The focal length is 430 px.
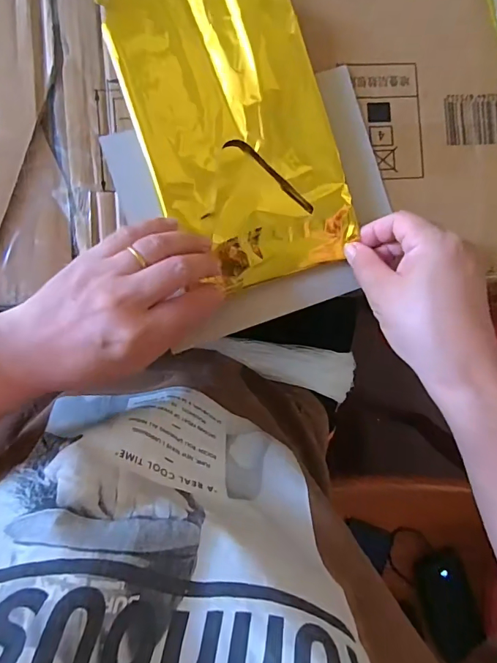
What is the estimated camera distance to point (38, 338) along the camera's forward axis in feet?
0.79

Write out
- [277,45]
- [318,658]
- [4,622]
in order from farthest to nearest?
1. [277,45]
2. [318,658]
3. [4,622]

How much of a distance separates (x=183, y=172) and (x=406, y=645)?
318mm

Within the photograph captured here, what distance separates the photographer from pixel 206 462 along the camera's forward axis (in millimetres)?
318

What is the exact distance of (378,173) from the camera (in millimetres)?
324

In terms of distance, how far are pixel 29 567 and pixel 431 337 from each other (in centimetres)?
22.8

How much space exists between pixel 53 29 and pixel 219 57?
122 mm

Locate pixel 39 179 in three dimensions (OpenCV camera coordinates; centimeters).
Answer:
(-14.9, -10.9, 29.1)

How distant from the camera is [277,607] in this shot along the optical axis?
0.684 ft

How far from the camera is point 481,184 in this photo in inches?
13.29

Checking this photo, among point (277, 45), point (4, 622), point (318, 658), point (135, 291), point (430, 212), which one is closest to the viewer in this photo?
point (4, 622)

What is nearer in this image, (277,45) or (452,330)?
(452,330)

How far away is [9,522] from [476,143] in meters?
0.40

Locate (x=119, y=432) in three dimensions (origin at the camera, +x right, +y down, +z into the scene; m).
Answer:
(-0.086, 0.065, 0.291)

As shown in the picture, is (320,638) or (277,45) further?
(277,45)

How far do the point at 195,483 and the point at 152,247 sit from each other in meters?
0.16

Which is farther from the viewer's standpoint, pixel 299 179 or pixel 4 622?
pixel 299 179

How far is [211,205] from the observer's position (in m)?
0.30

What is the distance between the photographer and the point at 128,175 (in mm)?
298

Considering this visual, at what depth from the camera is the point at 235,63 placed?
0.949 feet

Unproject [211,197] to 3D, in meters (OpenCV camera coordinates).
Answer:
(-0.027, -0.097, 0.295)

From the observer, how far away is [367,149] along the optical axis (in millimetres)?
320

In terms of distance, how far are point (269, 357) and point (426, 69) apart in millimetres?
337
